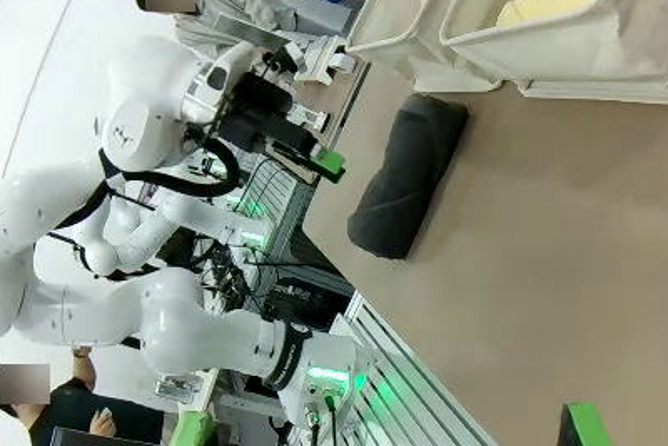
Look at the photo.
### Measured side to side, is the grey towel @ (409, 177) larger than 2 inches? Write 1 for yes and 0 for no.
1

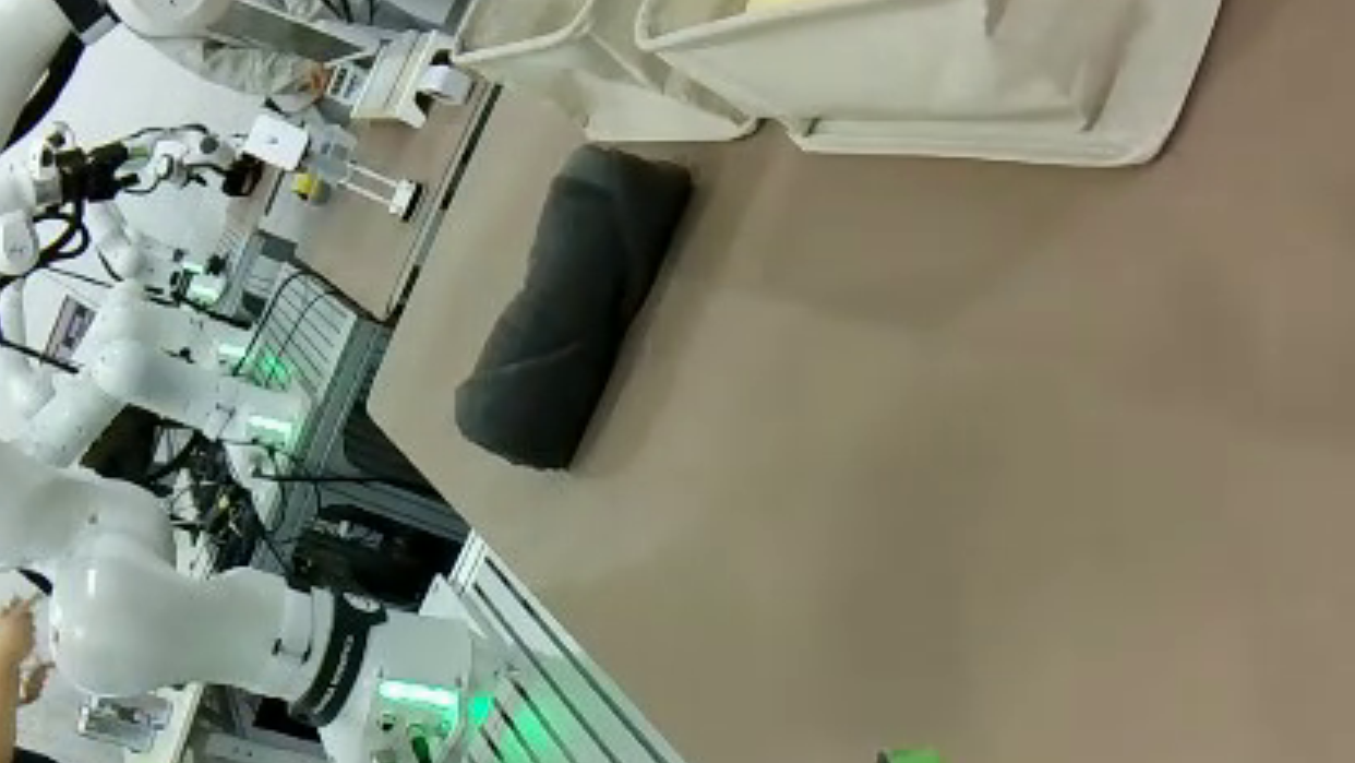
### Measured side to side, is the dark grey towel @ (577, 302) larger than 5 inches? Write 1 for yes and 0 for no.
0

